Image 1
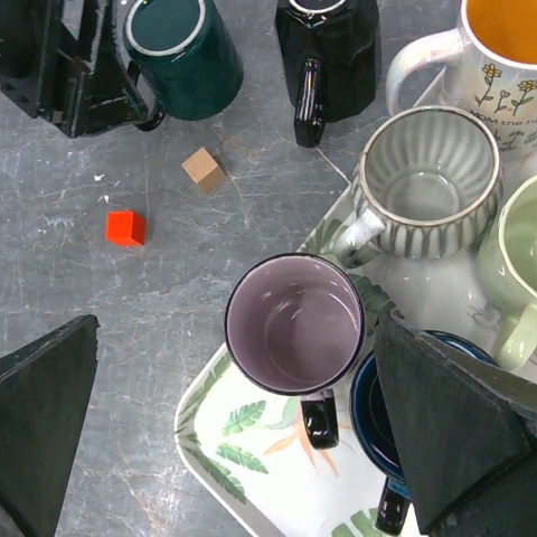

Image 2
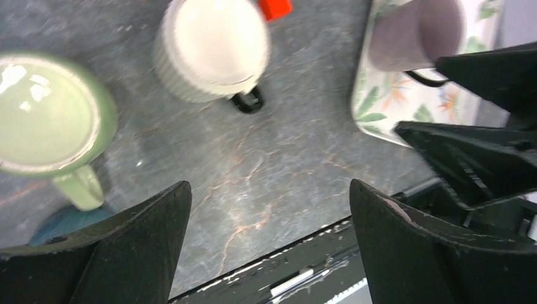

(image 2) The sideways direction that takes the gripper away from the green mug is right.
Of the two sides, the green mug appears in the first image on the left.
